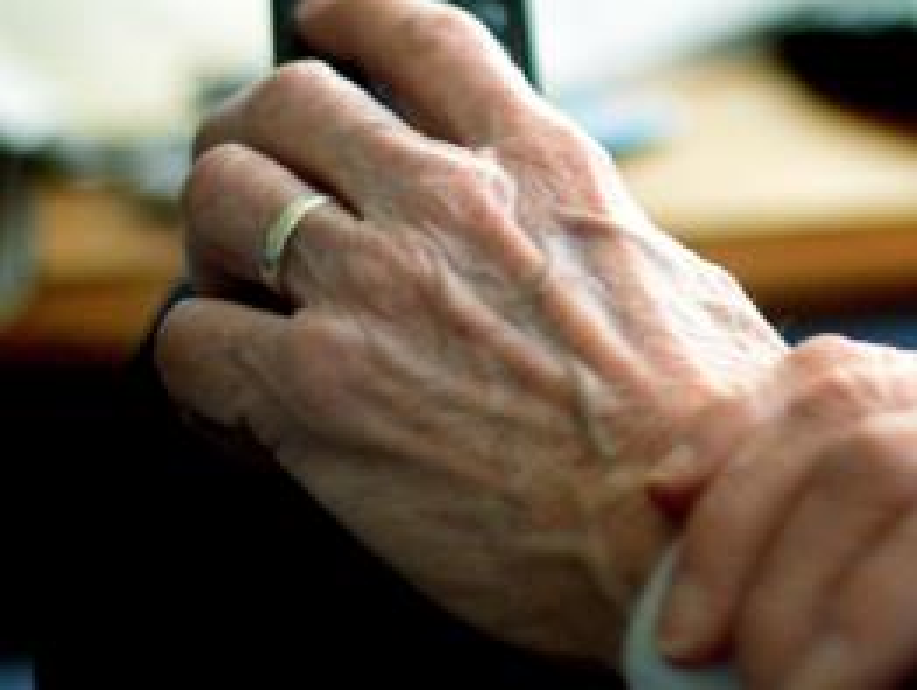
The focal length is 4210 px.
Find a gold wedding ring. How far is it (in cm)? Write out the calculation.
Location: (285, 236)
Endpoints: (264, 285), (309, 194)
Size in pixels = √((309 - 264)² + (285 - 194)²) = 102 px
Physical size ≈ 1.9 cm
Distance from the camera = focal length · physical size / size in pixels = 4210 · 1.9 / 102 = 78.4 cm
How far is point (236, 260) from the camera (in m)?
0.809
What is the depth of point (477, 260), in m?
0.791
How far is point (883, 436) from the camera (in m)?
0.713
